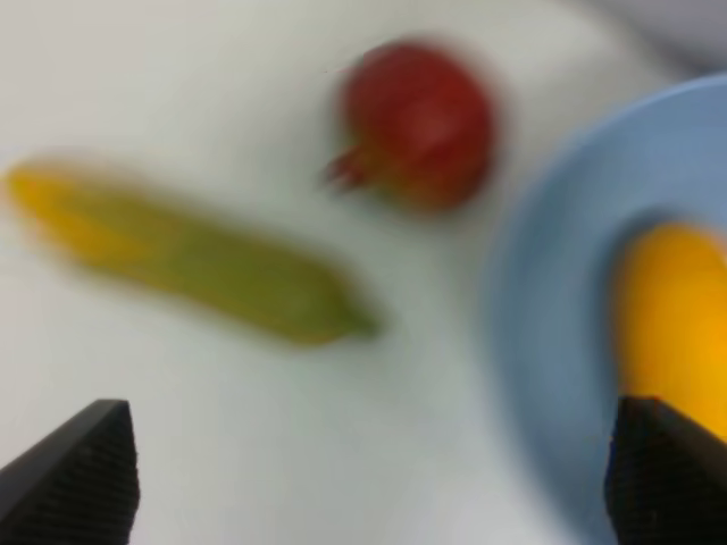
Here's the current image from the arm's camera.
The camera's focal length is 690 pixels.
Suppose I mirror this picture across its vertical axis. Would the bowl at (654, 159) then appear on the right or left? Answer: left
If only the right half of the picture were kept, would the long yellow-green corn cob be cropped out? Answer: yes
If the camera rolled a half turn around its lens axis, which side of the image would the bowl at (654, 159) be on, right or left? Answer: left
